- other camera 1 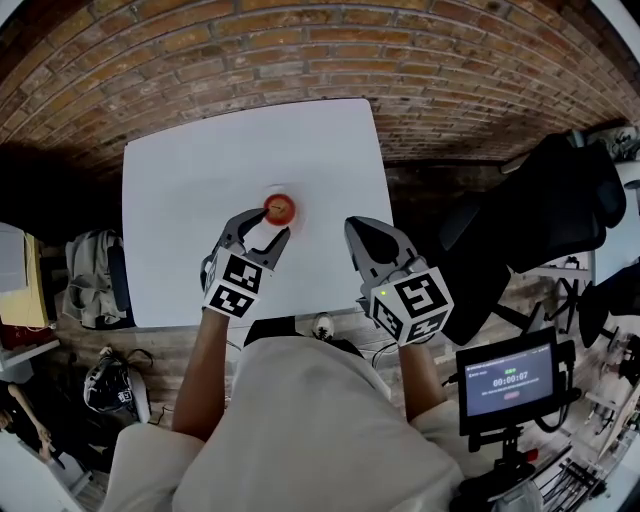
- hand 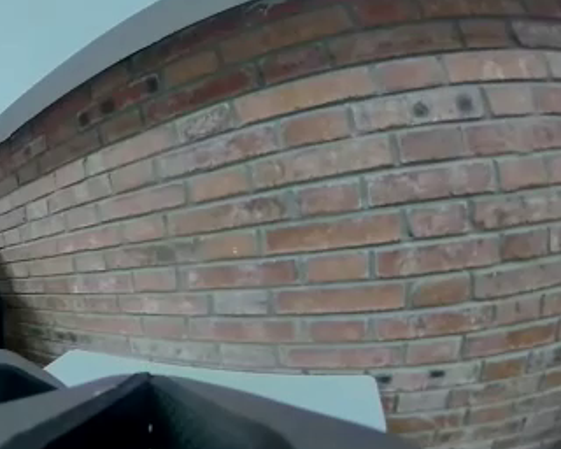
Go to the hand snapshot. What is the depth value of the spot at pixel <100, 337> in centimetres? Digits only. 53.9
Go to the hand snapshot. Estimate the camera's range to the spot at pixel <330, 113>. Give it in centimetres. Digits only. 44.1
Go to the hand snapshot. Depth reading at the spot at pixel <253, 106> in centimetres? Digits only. 44.6
